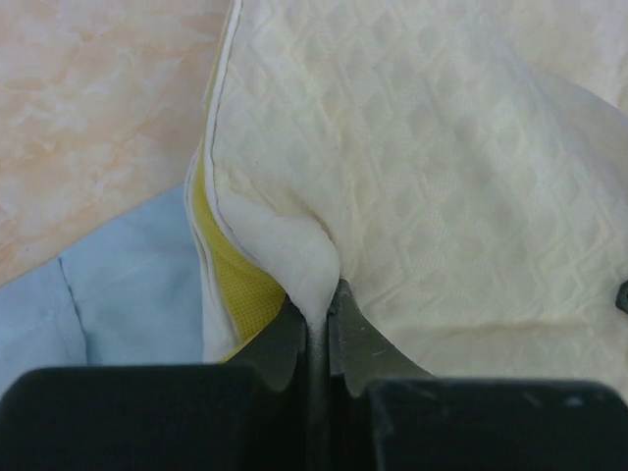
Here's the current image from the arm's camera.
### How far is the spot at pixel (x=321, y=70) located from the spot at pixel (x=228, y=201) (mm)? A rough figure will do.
About 72 millimetres.

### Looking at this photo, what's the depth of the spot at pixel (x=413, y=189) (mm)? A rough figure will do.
About 164 millimetres.

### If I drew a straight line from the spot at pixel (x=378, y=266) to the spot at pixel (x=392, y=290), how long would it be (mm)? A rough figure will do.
About 10 millimetres.

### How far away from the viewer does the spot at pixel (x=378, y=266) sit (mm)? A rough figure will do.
About 158 millimetres.

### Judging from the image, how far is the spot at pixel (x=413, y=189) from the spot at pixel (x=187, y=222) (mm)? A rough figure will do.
About 122 millimetres.

